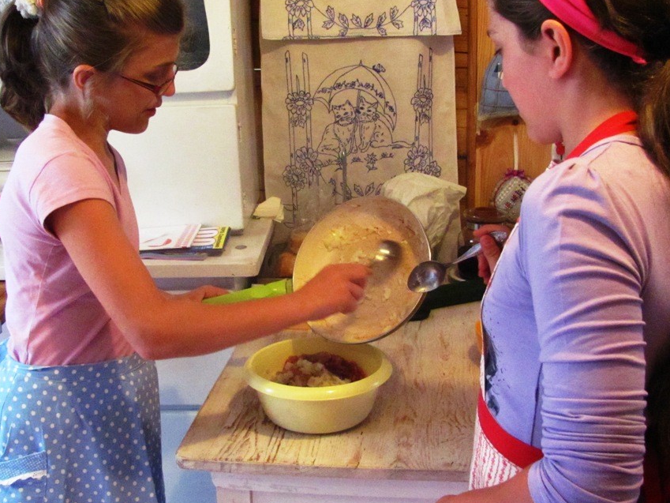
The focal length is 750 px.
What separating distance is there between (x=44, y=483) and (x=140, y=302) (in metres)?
0.36

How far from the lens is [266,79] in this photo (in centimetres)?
175

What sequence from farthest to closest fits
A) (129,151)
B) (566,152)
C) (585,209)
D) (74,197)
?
(129,151), (74,197), (566,152), (585,209)

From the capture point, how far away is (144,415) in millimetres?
1074

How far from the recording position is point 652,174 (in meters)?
0.57

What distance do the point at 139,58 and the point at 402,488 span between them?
2.09ft

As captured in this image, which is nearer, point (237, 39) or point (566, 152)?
point (566, 152)

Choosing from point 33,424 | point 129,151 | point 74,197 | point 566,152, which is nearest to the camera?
point 566,152

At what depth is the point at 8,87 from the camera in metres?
1.03

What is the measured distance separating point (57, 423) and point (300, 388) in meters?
0.34

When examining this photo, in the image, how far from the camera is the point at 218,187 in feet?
5.00

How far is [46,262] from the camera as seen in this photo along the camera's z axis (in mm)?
944

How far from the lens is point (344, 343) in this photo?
110 centimetres

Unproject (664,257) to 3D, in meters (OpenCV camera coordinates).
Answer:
(0.25, 0.00, 0.57)

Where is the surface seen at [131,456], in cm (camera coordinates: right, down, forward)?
(-29, 29, 106)

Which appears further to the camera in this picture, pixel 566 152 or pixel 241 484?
pixel 241 484

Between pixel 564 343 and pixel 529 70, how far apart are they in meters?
0.24

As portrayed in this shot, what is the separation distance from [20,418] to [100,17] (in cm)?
53

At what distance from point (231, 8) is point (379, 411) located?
849mm

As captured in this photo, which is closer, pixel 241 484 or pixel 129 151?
pixel 241 484

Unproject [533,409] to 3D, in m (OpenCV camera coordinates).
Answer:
(0.18, 0.14, 0.67)

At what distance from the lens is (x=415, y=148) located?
1779mm

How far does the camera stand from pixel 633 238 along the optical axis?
549 mm
